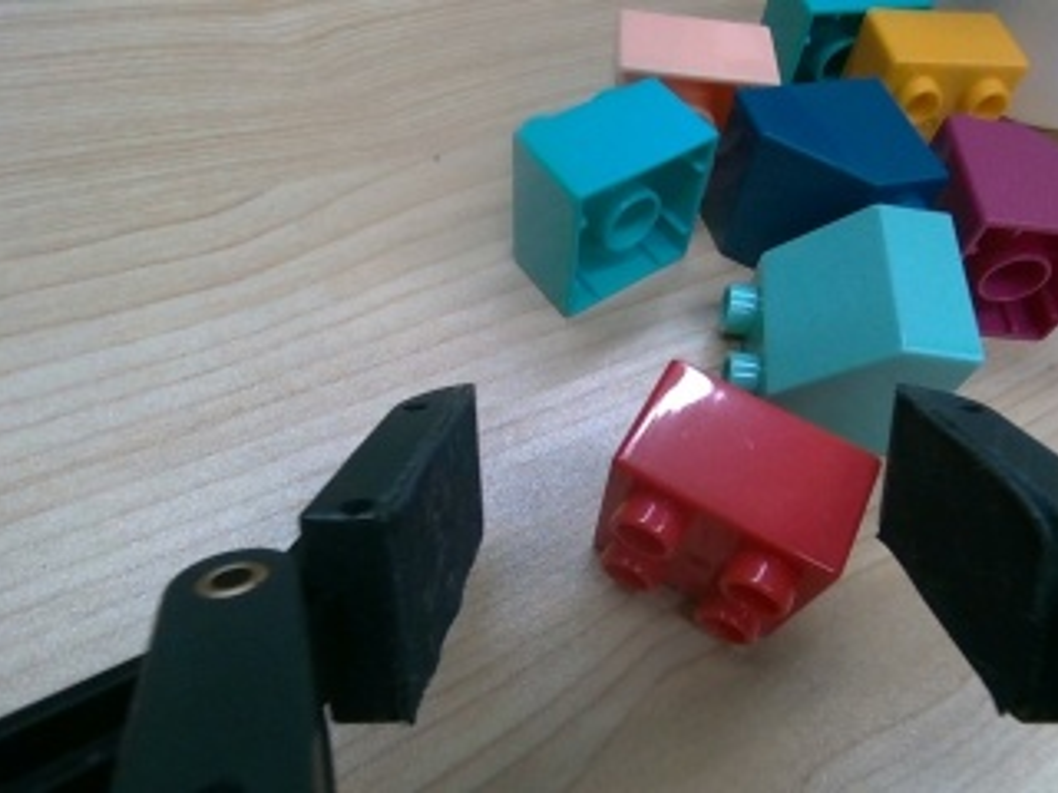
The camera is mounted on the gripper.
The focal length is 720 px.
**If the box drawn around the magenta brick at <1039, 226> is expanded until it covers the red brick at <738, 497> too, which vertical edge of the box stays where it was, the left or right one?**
right

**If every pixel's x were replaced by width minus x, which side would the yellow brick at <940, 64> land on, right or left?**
left

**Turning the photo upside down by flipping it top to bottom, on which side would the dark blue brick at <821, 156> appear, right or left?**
right

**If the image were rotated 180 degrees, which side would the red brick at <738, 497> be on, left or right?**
left

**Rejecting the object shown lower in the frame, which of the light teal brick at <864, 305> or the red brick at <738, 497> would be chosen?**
the light teal brick

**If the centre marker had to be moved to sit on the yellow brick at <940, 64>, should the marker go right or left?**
right

